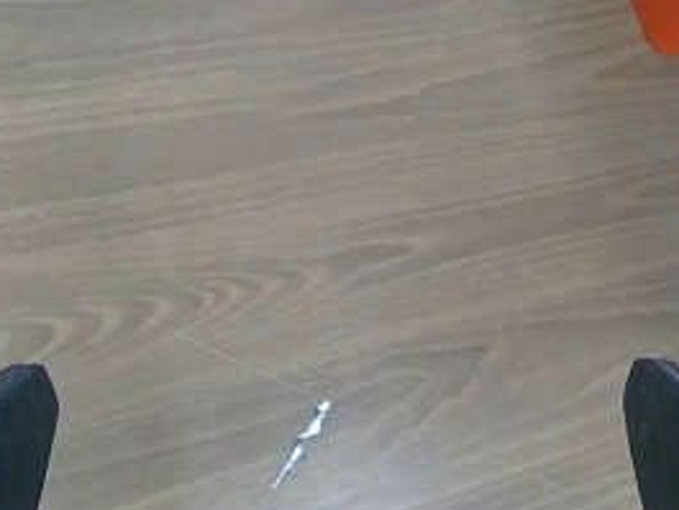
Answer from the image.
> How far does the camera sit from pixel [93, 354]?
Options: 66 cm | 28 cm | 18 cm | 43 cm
43 cm
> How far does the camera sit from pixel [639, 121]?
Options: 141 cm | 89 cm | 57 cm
57 cm
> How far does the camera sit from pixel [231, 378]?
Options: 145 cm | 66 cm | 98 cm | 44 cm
44 cm
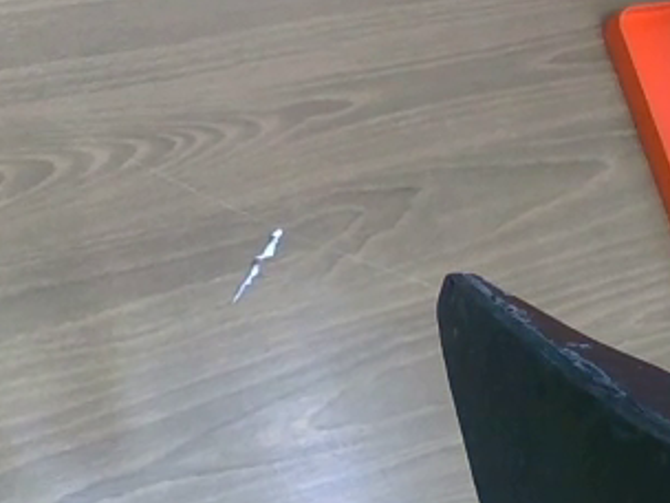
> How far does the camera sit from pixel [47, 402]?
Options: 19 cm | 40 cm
40 cm
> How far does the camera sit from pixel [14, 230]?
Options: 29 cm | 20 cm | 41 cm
41 cm
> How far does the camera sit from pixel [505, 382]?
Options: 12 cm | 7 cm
12 cm
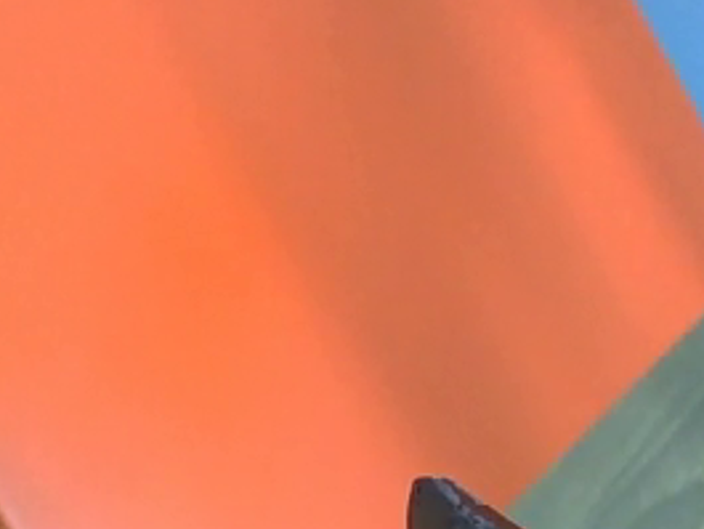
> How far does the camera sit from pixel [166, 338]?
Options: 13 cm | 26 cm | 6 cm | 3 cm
26 cm
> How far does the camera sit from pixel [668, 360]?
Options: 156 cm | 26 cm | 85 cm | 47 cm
47 cm
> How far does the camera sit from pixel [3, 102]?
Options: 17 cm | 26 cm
26 cm
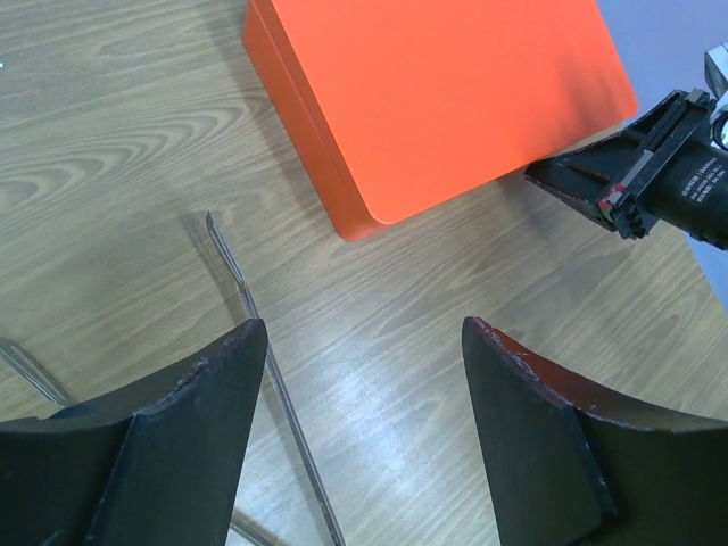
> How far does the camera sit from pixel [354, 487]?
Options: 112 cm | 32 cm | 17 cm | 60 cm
32 cm
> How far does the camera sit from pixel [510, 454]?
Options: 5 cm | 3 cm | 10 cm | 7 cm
10 cm
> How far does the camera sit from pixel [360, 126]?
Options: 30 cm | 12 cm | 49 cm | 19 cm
30 cm
